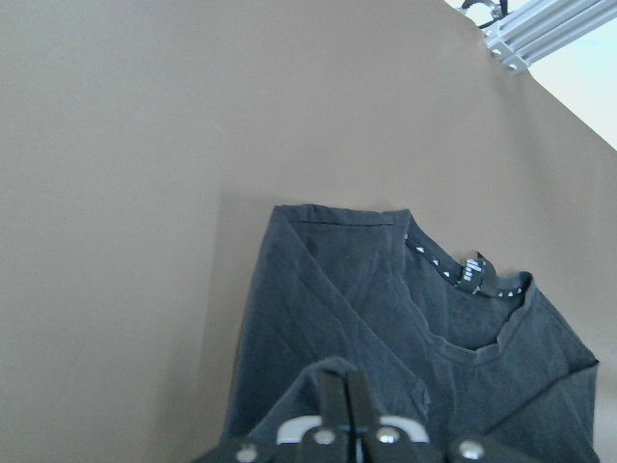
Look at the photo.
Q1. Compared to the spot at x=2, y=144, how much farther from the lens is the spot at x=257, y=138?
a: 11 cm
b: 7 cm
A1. a

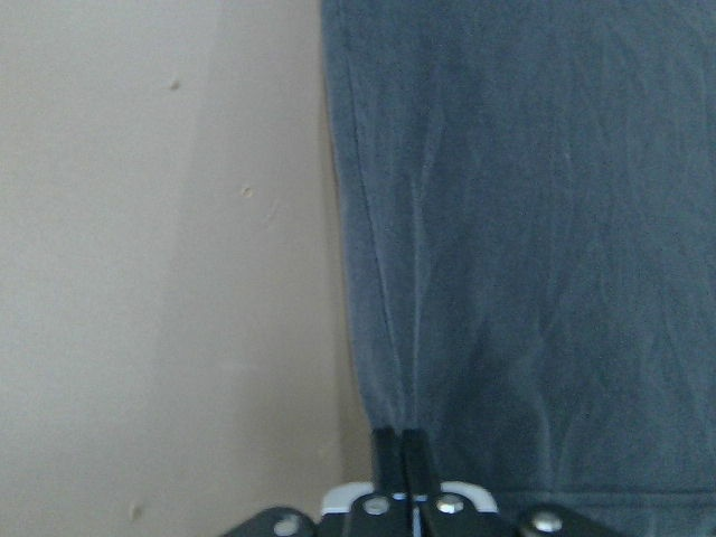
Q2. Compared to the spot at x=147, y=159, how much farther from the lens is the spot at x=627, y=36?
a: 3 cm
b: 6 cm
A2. b

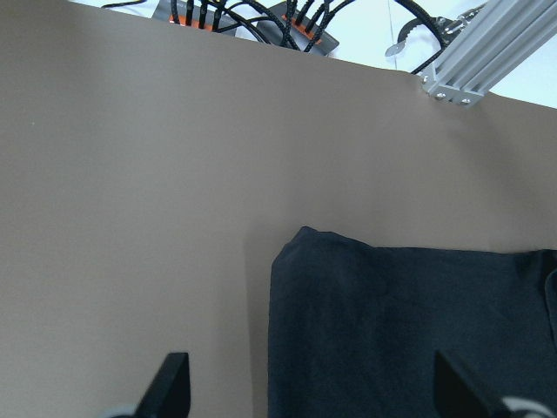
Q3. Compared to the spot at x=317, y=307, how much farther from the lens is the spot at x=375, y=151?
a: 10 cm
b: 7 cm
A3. a

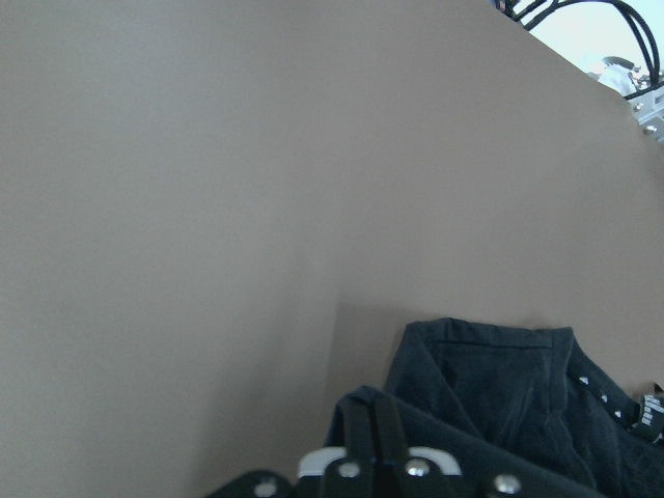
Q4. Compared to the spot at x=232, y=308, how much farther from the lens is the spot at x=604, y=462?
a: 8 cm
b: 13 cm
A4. a

